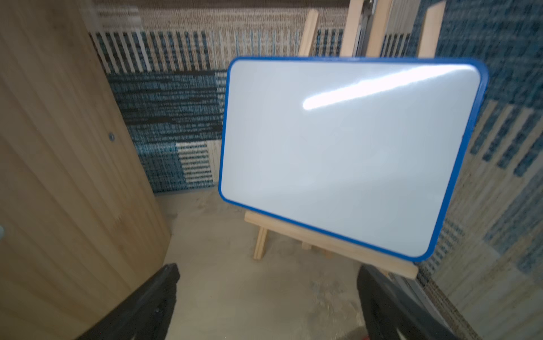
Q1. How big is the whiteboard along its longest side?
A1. 0.302 meters.

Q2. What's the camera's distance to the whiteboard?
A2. 0.238 meters.

